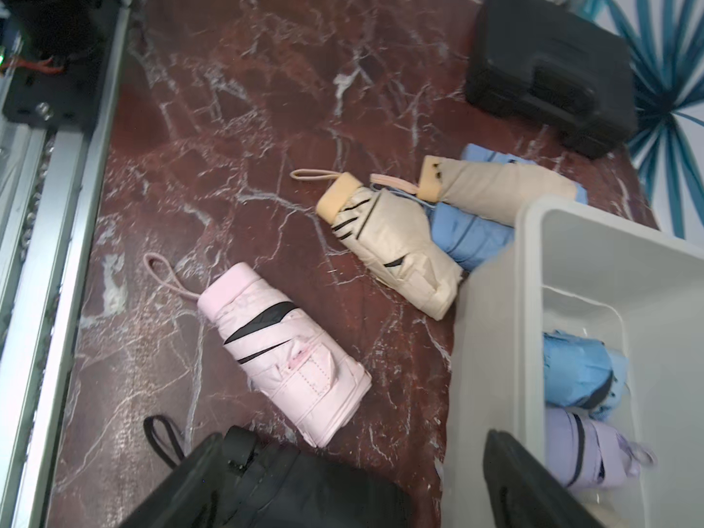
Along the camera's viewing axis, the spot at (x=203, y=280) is 31.2 cm out.
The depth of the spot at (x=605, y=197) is 46.6 cm.
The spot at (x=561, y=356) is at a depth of 29.9 cm.
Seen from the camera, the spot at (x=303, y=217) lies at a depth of 35.4 cm.
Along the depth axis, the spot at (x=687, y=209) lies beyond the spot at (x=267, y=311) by 18.7 cm.
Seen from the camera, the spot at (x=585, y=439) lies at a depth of 29.6 cm.
